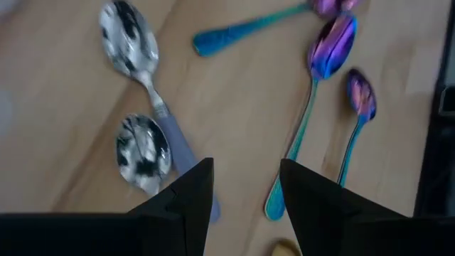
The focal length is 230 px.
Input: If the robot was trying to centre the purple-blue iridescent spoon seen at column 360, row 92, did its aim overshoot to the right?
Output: no
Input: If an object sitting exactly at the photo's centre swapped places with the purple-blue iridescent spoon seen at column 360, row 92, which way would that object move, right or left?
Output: right
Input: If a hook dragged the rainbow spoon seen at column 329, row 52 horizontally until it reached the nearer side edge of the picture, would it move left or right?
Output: right
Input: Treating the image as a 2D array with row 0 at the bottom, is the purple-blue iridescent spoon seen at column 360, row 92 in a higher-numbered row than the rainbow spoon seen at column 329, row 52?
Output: no
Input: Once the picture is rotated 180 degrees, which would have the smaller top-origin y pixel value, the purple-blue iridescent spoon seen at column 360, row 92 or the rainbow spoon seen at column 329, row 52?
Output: the purple-blue iridescent spoon
